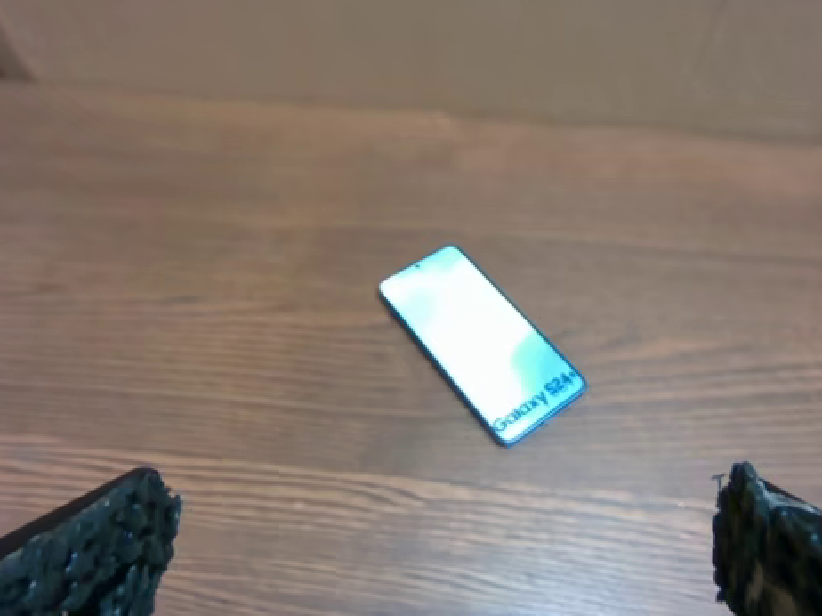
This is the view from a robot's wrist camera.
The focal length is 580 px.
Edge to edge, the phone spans 0.072 meters.
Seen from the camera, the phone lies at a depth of 0.400 meters.
